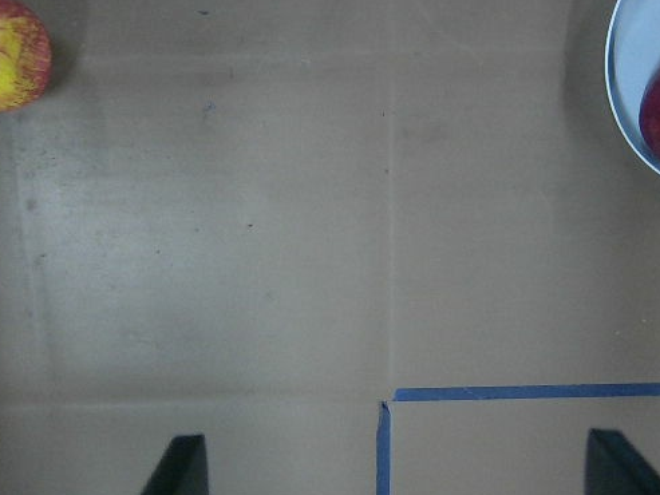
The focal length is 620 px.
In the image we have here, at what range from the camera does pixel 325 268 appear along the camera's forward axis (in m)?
0.432

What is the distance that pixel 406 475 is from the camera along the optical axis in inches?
18.50

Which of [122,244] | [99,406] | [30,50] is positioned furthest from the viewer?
[99,406]

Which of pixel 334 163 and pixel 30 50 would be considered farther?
pixel 334 163

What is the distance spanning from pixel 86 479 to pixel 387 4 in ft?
1.325

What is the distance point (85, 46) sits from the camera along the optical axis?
1.314 feet

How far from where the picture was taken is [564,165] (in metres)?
0.411

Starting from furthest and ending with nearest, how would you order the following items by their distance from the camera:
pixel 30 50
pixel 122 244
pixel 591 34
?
pixel 122 244
pixel 591 34
pixel 30 50

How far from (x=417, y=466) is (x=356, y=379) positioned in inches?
3.29

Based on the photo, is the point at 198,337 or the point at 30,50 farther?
the point at 198,337

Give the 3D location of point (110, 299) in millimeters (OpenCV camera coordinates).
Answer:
(-153, 36, 441)

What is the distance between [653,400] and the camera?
0.451m

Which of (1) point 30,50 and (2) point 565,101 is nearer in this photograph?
(1) point 30,50

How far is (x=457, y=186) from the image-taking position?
417mm

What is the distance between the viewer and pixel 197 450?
0.465ft

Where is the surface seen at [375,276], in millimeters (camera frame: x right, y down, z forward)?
(32, 20, 433)

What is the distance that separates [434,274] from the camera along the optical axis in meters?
0.432

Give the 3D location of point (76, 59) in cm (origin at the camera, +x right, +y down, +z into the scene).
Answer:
(-16.4, -12.2, 40.2)

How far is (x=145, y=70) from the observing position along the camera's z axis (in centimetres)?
40.3

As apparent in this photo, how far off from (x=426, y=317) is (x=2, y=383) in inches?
12.13

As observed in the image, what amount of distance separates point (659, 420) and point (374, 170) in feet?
0.928

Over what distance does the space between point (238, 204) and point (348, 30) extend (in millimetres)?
136

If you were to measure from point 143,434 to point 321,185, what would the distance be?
0.743 ft
